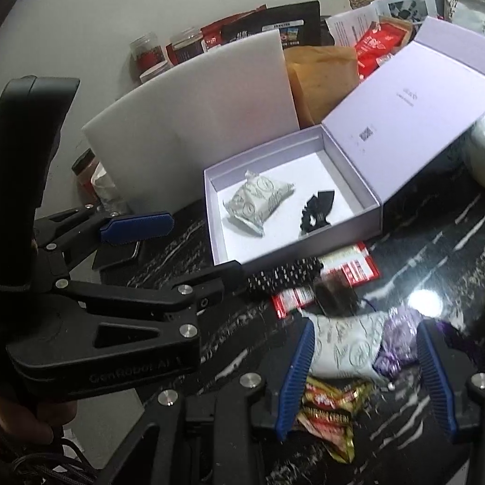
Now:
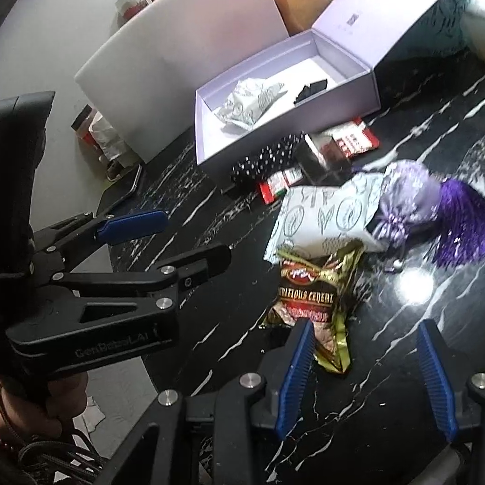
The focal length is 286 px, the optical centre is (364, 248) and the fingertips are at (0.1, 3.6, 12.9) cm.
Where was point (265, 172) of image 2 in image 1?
[278, 288]
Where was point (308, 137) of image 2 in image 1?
[321, 267]
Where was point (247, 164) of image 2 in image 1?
[263, 280]
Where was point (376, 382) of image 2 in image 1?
[372, 467]
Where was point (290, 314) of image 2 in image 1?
[315, 427]
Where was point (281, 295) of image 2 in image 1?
[306, 411]
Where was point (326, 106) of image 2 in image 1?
[336, 235]
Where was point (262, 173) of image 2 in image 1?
[275, 289]
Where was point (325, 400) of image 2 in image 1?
[333, 478]
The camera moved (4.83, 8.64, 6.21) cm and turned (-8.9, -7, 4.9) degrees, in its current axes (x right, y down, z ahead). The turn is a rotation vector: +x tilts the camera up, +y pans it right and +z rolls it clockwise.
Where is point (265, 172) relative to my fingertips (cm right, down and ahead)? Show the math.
In image 1: (278, 288)
Lens distortion: too large to triangulate
Depth by eye ≈ 29.4 cm
Right of the camera ≈ -10.9 cm
Down from the camera ≈ -8.4 cm
Offset = (right, down, depth) - fingertips = (-10.9, -8.4, 29.4) - (0.1, 3.6, 12.9) = (-11.0, -12.0, 16.5) cm
Between the fingers? no
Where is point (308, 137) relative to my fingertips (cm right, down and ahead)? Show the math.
In image 1: (321, 267)
Lens distortion: too large to triangulate
Depth by eye ≈ 27.6 cm
Right of the camera ≈ -5.9 cm
Down from the camera ≈ -11.5 cm
Offset = (right, down, depth) - fingertips = (-5.9, -11.5, 27.6) - (0.1, 3.6, 12.9) = (-6.0, -15.1, 14.7) cm
Between the fingers? no
